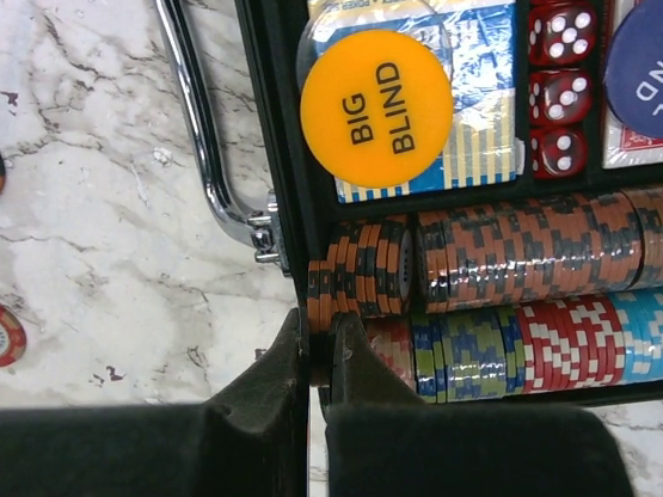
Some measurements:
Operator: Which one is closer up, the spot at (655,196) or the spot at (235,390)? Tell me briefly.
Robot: The spot at (235,390) is in front.
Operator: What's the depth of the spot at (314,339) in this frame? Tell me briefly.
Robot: The spot at (314,339) sits about 126 millimeters away.
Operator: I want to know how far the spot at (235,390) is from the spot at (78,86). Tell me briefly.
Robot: I'd say 162 millimeters.
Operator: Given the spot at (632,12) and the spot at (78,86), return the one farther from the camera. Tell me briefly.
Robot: That's the spot at (78,86).
